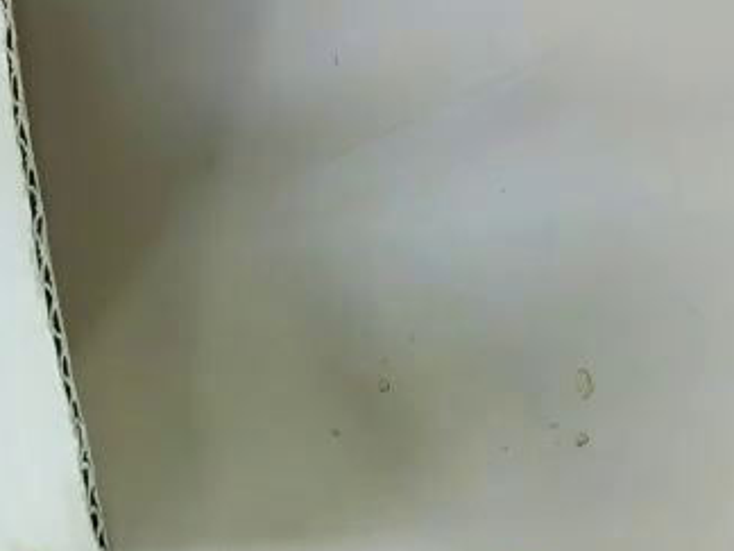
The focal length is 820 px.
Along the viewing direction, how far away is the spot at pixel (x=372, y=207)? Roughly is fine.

about 0.30 meters

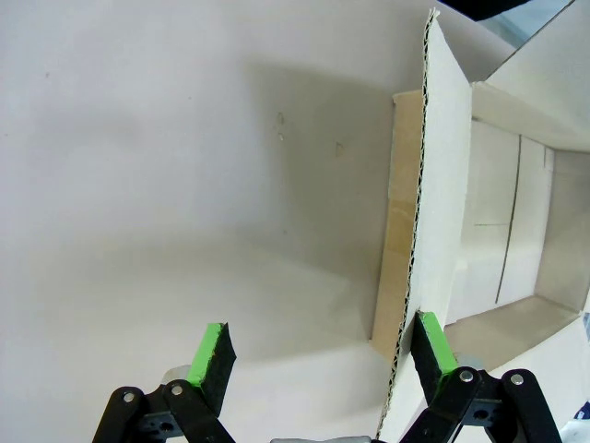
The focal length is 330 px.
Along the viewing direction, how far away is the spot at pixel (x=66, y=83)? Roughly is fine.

about 0.19 meters

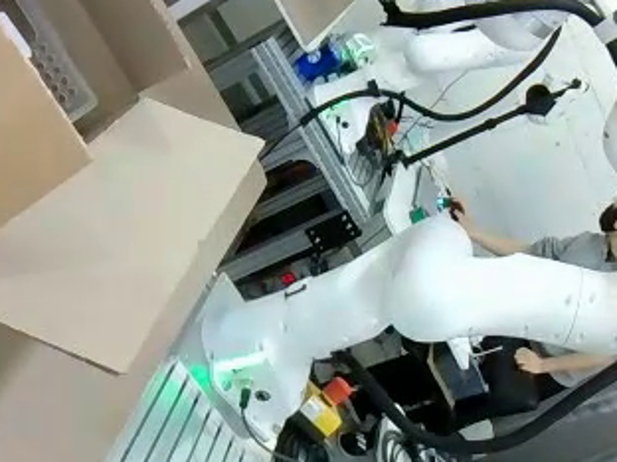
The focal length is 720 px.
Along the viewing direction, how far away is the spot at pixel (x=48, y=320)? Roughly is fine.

about 0.36 meters

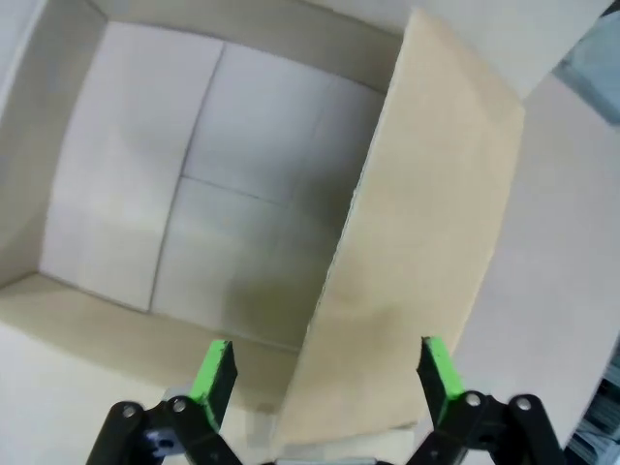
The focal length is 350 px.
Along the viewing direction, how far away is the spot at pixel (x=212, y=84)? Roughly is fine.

about 0.27 meters

